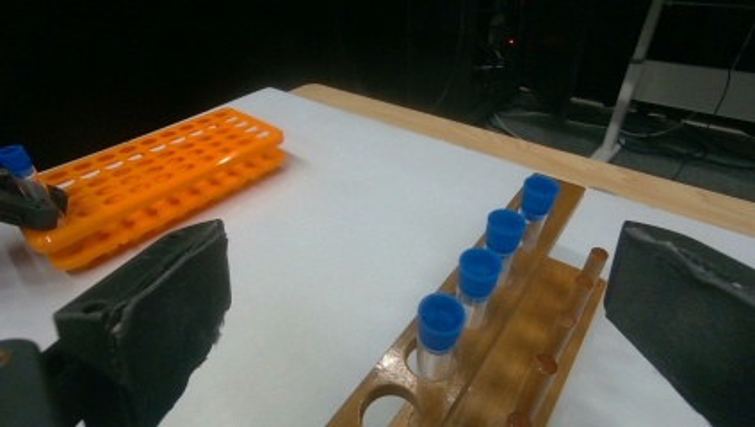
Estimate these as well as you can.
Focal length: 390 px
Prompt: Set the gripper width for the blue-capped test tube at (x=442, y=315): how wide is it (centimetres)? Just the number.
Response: 1.3

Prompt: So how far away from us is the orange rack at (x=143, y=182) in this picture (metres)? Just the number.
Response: 0.359

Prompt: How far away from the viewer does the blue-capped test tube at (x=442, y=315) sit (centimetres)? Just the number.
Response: 13.8

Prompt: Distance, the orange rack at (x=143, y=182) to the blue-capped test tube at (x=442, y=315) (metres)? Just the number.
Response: 0.334

